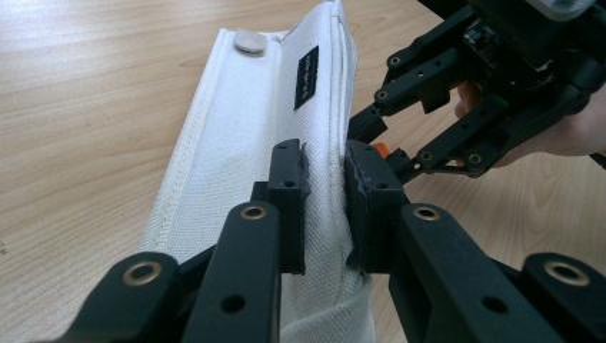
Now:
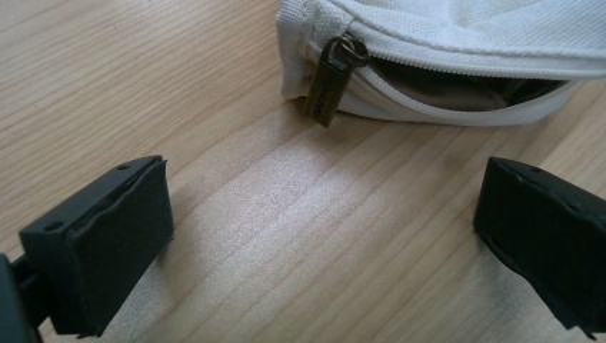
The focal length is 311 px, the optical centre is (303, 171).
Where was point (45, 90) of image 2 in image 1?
out of view
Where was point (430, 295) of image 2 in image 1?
out of view
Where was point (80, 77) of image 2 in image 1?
out of view
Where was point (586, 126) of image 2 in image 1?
out of view
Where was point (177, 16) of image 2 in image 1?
[34, 274]
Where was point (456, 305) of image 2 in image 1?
out of view
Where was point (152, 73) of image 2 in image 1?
out of view
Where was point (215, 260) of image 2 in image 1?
out of view
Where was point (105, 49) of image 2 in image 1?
out of view
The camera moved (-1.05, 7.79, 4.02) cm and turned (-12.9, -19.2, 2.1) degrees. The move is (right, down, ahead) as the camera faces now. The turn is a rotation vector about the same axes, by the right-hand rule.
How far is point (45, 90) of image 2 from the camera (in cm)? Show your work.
In image 1: out of view, so can't triangulate
Depth by eye ~ 11.3 cm
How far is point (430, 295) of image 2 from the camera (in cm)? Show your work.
In image 1: out of view, so can't triangulate
Depth by eye ~ 8.9 cm
